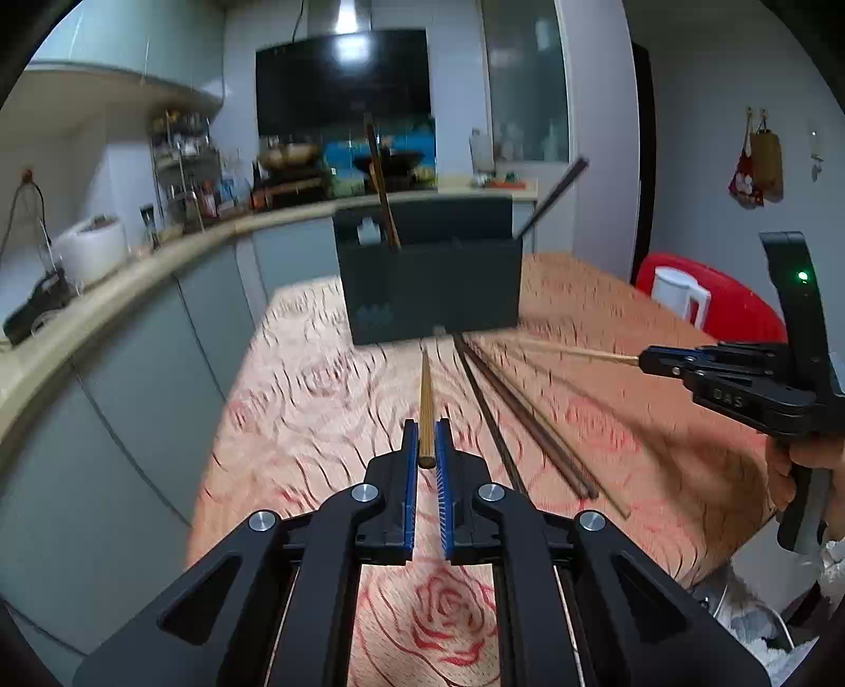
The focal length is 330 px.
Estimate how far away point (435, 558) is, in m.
0.171
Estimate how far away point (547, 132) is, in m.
0.950
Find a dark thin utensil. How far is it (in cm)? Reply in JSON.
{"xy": [579, 165], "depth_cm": 28.4}
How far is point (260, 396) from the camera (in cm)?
31.5
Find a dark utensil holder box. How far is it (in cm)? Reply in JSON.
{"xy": [453, 277], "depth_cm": 35.6}
